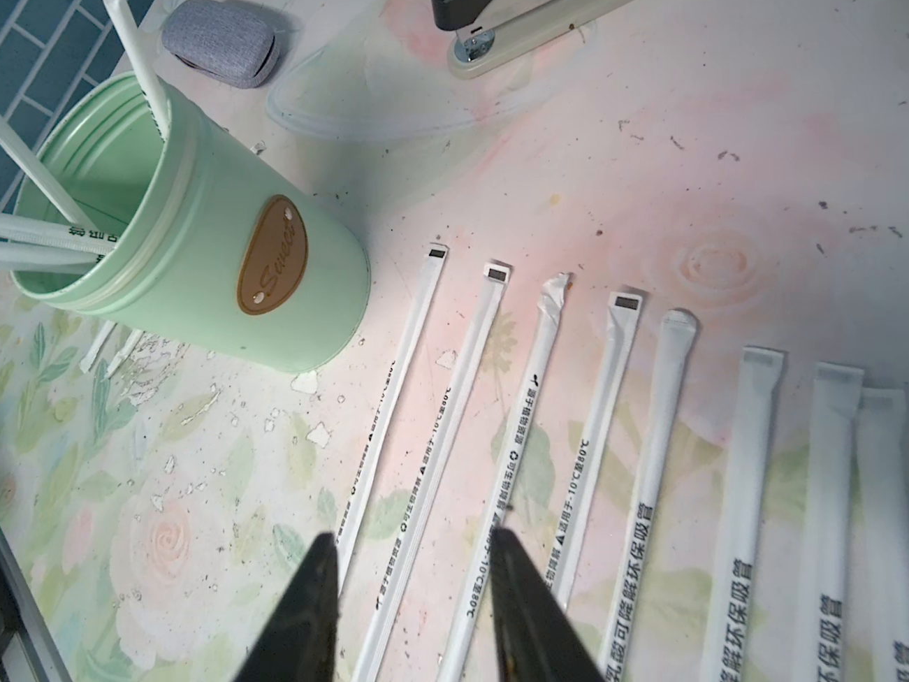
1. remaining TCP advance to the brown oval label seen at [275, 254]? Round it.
6 in
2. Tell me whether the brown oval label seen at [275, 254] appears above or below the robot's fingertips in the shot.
above
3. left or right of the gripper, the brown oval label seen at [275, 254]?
left
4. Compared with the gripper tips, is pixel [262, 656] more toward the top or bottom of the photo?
bottom
